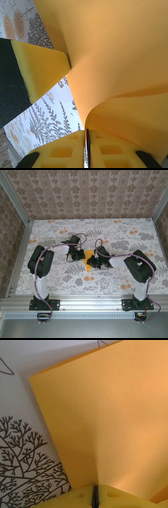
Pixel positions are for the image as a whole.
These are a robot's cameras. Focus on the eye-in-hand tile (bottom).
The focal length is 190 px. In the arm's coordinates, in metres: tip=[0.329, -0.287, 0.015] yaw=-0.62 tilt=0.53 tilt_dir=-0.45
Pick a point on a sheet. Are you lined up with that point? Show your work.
Sheet: at (129, 404)
Where the gripper would land: (95, 492)
Offset right in the image ≈ 0.017 m
Offset up in the image ≈ 0.043 m
Image right, in the arm's axes = (cos(yaw), sin(yaw)) = (cos(-0.62), sin(-0.62)) = (0.814, -0.581)
Image up, in the arm's axes = (-sin(yaw), cos(yaw)) = (0.581, 0.814)
Move = offset right × image right + offset up × image up = 0.017 × (0.814, -0.581) + 0.043 × (0.581, 0.814) = (0.039, 0.025) m
New position = tip + move = (0.329, -0.287) + (0.039, 0.025) = (0.368, -0.262) m
Length of the move = √(0.039² + 0.025²) = 0.046 m
Lined up (within 0.02 m)? 0.046 ≥ 0.02, so no
